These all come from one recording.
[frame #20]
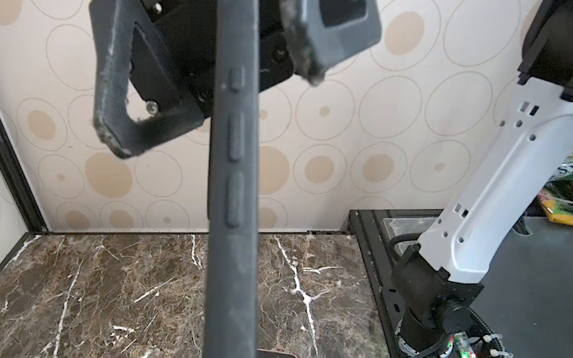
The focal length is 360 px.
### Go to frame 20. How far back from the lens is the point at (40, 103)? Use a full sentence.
The distance between the lens and the point at (40, 103) is 66.1 cm.

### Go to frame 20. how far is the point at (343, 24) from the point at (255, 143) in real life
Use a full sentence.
In the real scene, the point at (255, 143) and the point at (343, 24) are separated by 7.9 cm, point to point.

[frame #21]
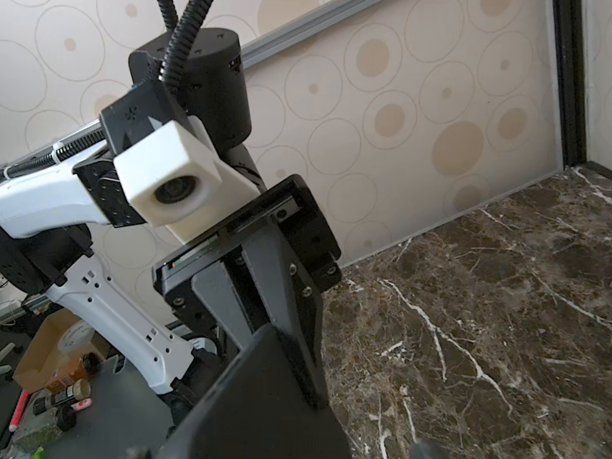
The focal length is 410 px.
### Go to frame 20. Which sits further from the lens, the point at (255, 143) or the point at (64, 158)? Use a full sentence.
Between the point at (64, 158) and the point at (255, 143), the object deeper in the scene is the point at (64, 158).

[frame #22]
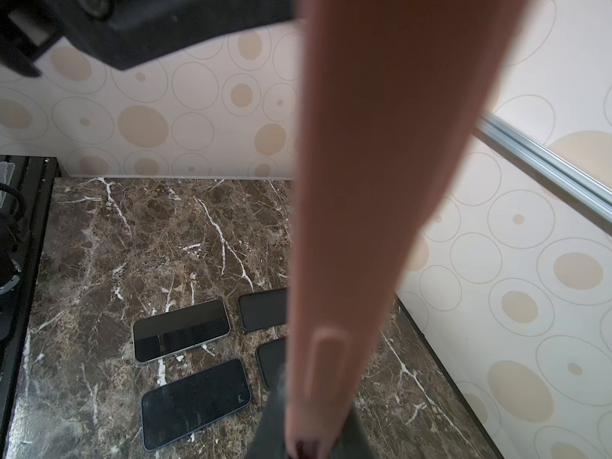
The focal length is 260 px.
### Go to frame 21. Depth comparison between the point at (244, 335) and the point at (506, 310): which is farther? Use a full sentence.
Seen from the camera, of the point at (244, 335) and the point at (506, 310) the further one is the point at (506, 310).

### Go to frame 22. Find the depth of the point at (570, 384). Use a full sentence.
The point at (570, 384) has a depth from the camera of 43.7 cm.

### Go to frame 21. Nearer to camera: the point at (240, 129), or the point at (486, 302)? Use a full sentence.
Of the point at (240, 129) and the point at (486, 302), the shallower in depth is the point at (240, 129).

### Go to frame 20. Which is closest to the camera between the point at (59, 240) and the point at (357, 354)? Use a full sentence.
Comparing the point at (59, 240) with the point at (357, 354), the nearer to the camera is the point at (357, 354).

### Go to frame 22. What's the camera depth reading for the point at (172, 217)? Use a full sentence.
The depth at the point at (172, 217) is 60.1 cm.

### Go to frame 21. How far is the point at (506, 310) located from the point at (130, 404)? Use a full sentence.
The actual distance between the point at (506, 310) and the point at (130, 404) is close to 66.5 cm.

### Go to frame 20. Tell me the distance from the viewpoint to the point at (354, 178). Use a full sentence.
The point at (354, 178) lies at roughly 77.5 cm from the camera.

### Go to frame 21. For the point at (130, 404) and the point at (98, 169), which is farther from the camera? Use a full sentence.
Of the point at (130, 404) and the point at (98, 169), the camera is farther from the point at (130, 404).

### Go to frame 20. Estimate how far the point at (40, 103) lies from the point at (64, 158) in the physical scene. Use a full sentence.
A string stretched from the point at (64, 158) to the point at (40, 103) would measure 11.1 cm.

